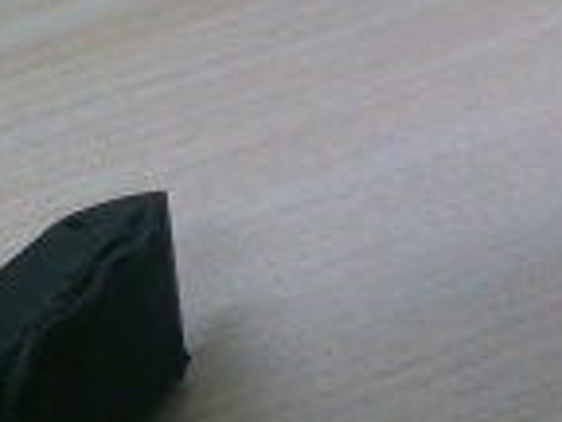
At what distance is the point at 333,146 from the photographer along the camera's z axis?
4.71 inches

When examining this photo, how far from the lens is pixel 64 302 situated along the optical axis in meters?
0.076

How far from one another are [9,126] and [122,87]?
0.017 meters

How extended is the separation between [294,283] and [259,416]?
0.017 meters

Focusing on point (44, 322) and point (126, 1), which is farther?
point (126, 1)

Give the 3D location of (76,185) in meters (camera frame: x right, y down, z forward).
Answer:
(-0.027, -0.004, 0.123)

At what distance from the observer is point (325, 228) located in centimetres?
11.4

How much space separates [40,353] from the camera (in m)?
0.071

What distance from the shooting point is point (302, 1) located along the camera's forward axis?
0.433 ft

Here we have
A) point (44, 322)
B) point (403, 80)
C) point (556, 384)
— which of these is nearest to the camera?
point (44, 322)

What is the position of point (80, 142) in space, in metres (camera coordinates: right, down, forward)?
(-0.028, -0.010, 0.126)

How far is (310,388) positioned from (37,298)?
40mm

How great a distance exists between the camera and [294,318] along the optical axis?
109 mm

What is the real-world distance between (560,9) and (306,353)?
0.065 m

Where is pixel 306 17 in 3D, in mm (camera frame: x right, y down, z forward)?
(4, -30, 131)

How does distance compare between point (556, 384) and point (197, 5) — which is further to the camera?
point (197, 5)

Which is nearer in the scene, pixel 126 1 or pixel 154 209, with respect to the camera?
pixel 154 209

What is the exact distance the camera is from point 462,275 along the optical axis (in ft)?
0.353

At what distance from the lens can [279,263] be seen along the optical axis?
11.3 centimetres

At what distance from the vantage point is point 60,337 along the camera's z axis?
0.074m

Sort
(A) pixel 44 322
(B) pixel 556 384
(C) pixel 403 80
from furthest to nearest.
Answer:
(C) pixel 403 80, (B) pixel 556 384, (A) pixel 44 322
